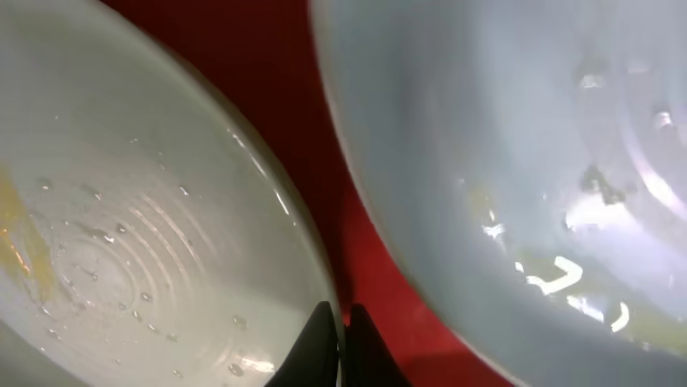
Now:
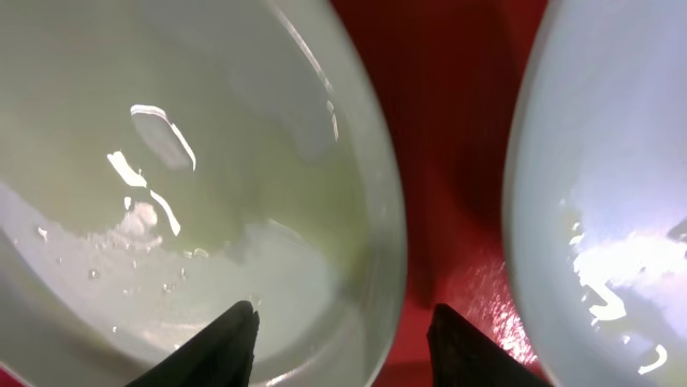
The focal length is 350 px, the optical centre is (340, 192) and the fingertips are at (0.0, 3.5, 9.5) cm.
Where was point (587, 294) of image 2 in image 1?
[522, 263]
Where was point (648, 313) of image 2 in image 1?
[594, 270]
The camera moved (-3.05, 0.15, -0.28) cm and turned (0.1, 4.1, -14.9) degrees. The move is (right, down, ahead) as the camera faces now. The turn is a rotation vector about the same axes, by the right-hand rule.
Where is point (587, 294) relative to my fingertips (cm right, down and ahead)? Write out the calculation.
Match in image 1: (522, 263)
Lens distortion: small
Corrected for the turn = (522, 263) rotated by (-0.1, -4.1, 14.9) degrees = (468, 301)
Shift in x = 468 - 587 = -119 px
Pixels from centre = 468 - 340 = 128 px
Depth = (focal length × move right - pixels from centre × move ahead) / shift = (350 × (-3.05) - 128 × (-0.28)) / (-119) = (-1067.5 - (-35.84)) / (-119) = -1031.66 / (-119) = 8.7 cm
Right of the camera = (x - centre x) × depth / focal length = (587 - 340) × 8.7 / 350 = 6.1 cm
Down from the camera = (y - centre y) × depth / focal length = (294 - 192) × 8.7 / 350 = 2.5 cm
Offset = (right, down, depth) - fingertips = (6.1, 2.5, 8.7) - (0.0, 3.5, 9.5) = (6.1, -1.0, -0.8) cm
Would the fingertips close on that exact spot? no
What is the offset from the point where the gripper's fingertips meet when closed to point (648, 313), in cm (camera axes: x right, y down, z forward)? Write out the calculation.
Match in image 1: (594, 270)
Lens distortion: small
Corrected for the turn = (594, 270) rotated by (-0.1, -4.1, 14.9) degrees = (531, 324)
Shift in x = 531 - 648 = -117 px
Pixels from centre = 531 - 340 = 191 px
Depth = (focal length × move right - pixels from centre × move ahead) / shift = (350 × (-3.05) - 191 × (-0.28)) / (-117) = (-1067.5 - (-53.48)) / (-117) = -1014.02 / (-117) = 8.7 cm
Right of the camera ≈ 7.8 cm
Down from the camera ≈ 3.1 cm
Offset = (right, down, depth) - fingertips = (7.8, 3.1, 8.7) - (0.0, 3.5, 9.5) = (7.8, -0.4, -0.8) cm
Would the fingertips close on that exact spot? no
